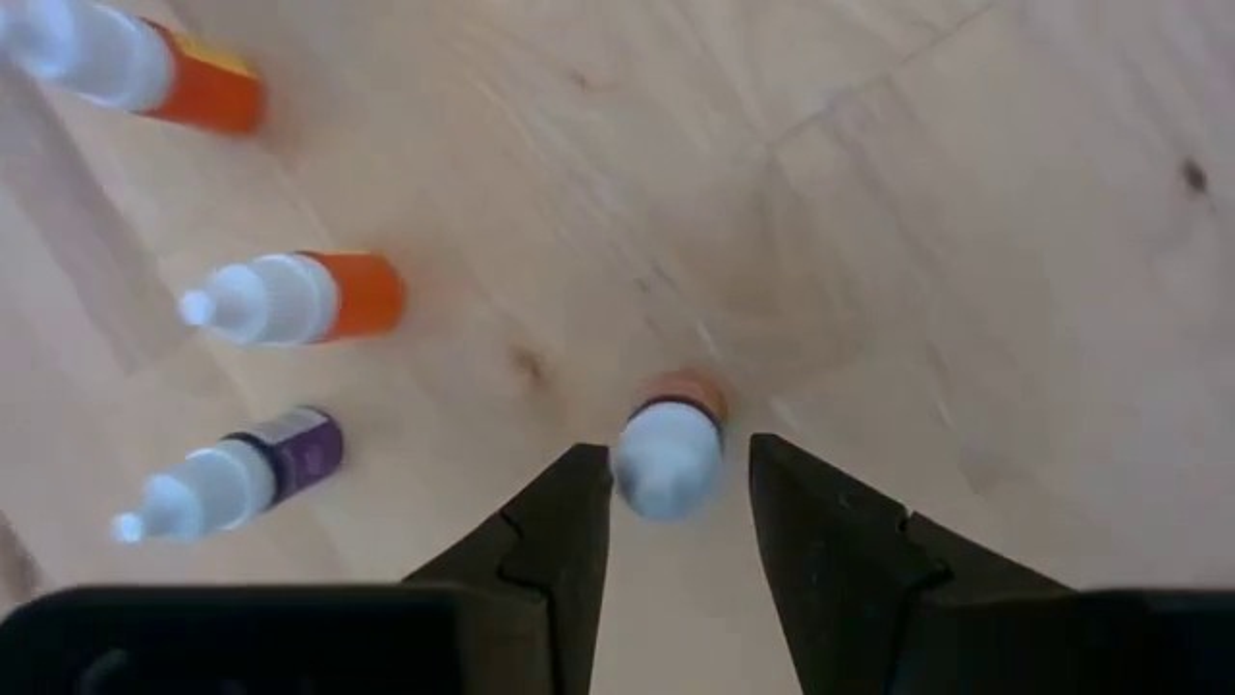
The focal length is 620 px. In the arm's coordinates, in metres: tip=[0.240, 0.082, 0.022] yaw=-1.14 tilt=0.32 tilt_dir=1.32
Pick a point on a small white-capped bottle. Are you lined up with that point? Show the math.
Small white-capped bottle: pixel (666, 456)
Where the gripper would land: (682, 455)
Error right in the picture ≈ -0.002 m
Error up in the picture ≈ 0.003 m
Picture right, in the arm's axes = (cos(yaw), sin(yaw)) = (cos(-1.14), sin(-1.14)) = (0.418, -0.909)
Picture up, in the arm's axes = (-sin(yaw), cos(yaw)) = (0.909, 0.418)
Move = error right × picture right + error up × picture up = -0.002 × (0.418, -0.909) + 0.003 × (0.909, 0.418) = (0.002, 0.003) m
Goal = tip + move = (0.240, 0.082) + (0.002, 0.003) = (0.242, 0.085) m
Distance to move = √(0.002² + 0.003²) = 0.004 m
Lined up (within 0.02 m)? 0.004 < 0.02, so yes
